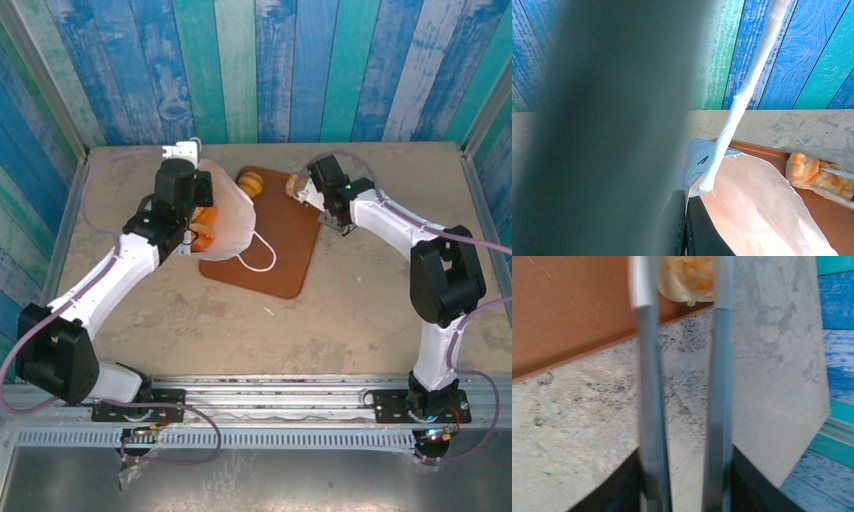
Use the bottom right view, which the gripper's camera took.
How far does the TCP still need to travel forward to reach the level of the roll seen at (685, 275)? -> 0.088 metres
